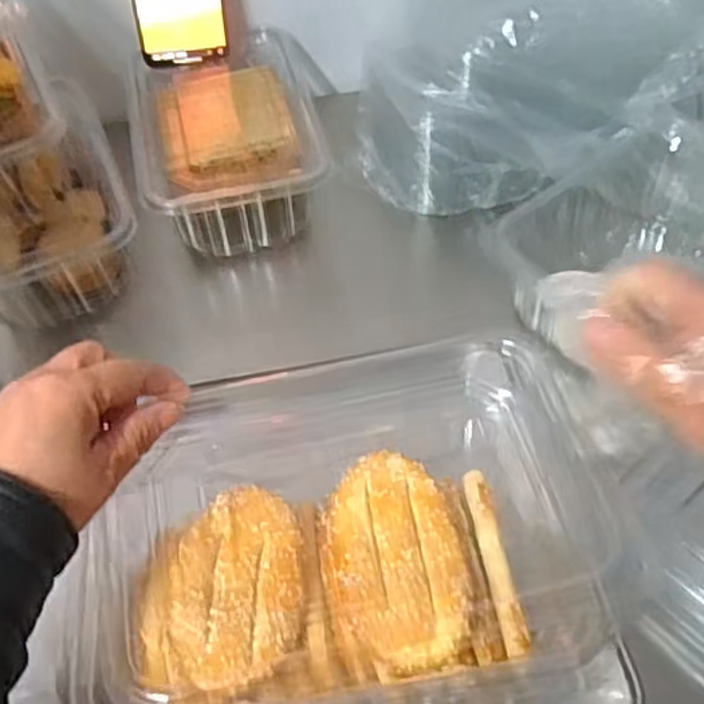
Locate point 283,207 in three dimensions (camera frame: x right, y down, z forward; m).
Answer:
(-0.058, -0.124, 0.674)

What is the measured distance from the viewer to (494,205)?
72.7 cm

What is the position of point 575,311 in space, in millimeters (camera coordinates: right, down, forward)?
(93, -17, 328)

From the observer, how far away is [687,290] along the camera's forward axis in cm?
31.1

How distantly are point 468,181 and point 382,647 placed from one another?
18.41 inches

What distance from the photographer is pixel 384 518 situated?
351 millimetres

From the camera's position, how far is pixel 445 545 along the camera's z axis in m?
0.341

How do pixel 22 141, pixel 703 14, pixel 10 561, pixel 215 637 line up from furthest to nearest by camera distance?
pixel 703 14 > pixel 22 141 > pixel 215 637 > pixel 10 561

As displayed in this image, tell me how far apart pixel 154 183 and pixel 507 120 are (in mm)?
294

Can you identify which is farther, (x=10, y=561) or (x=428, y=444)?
(x=428, y=444)

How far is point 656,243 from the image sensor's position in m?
0.710

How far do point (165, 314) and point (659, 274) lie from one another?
1.696 feet

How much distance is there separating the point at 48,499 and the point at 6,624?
4.5cm

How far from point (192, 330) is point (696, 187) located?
1.530 feet

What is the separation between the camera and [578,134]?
0.676 m

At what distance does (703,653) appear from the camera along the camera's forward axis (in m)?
0.485

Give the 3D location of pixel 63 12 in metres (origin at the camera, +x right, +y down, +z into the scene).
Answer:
(-0.263, -0.309, 0.720)

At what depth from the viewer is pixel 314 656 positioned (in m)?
0.335

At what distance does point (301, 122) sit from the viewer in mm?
685

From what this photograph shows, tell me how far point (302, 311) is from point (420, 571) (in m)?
0.444

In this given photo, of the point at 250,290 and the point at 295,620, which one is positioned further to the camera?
the point at 250,290

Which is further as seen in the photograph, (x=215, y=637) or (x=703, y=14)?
(x=703, y=14)

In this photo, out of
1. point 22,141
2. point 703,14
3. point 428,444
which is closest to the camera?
point 428,444
